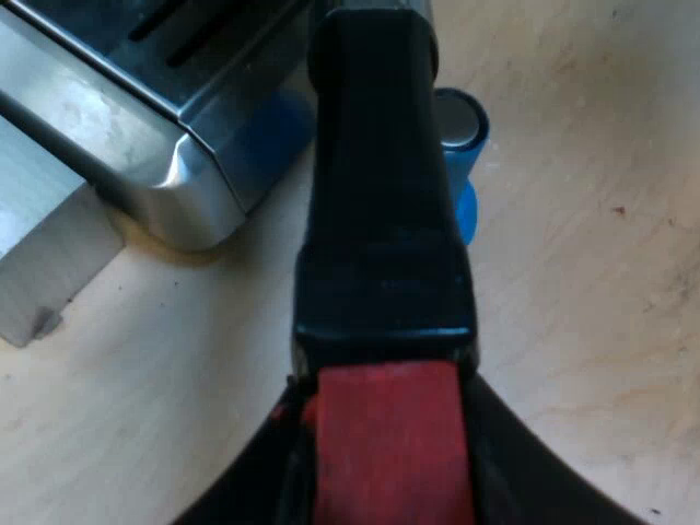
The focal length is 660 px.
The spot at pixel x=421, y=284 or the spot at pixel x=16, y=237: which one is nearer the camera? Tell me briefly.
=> The spot at pixel x=421, y=284 is the nearer one.
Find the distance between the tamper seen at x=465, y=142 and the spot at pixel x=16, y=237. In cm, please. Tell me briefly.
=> ~13.3 centimetres
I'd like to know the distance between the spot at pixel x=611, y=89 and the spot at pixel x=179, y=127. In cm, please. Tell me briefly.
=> My estimate is 19.4 centimetres.
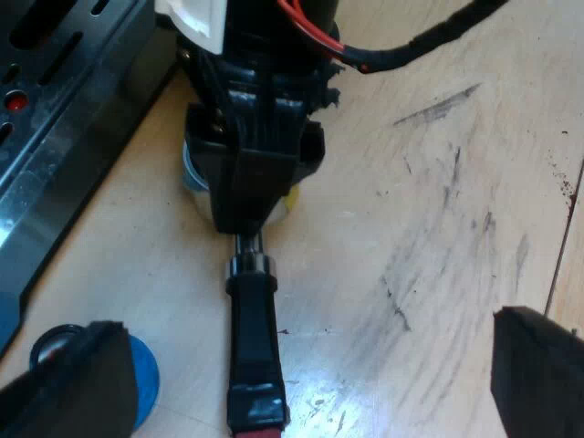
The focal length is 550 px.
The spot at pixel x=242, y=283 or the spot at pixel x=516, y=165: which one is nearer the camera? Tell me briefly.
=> The spot at pixel x=242, y=283 is the nearer one.
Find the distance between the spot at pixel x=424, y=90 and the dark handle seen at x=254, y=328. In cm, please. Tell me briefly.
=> ~19.6 centimetres
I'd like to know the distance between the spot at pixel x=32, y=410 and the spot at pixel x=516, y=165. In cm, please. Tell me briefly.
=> My estimate is 31.5 centimetres.
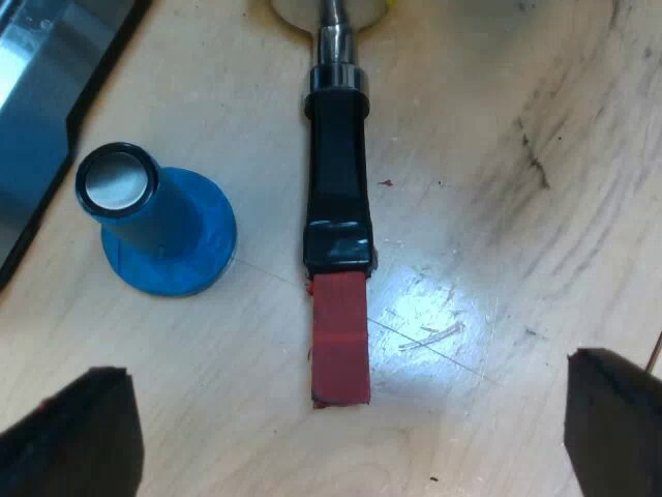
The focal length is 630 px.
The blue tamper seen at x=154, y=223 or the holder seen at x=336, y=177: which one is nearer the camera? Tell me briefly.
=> The blue tamper is the nearer one.
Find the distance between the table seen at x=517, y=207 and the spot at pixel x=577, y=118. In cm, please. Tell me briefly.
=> ~4.7 centimetres
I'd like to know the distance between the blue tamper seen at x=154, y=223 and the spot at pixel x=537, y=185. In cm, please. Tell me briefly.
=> My estimate is 15.3 centimetres.
